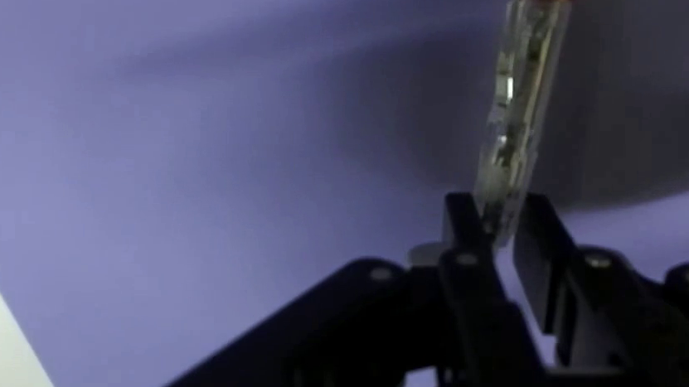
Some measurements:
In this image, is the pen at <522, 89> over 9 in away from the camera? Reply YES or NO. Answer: NO
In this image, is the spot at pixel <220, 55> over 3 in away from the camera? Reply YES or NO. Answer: YES
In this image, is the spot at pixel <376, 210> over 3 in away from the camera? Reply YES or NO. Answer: YES
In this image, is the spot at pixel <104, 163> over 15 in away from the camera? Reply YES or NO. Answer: NO
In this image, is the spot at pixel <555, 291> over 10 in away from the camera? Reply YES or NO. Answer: NO
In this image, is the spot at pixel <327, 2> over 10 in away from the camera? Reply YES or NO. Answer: NO
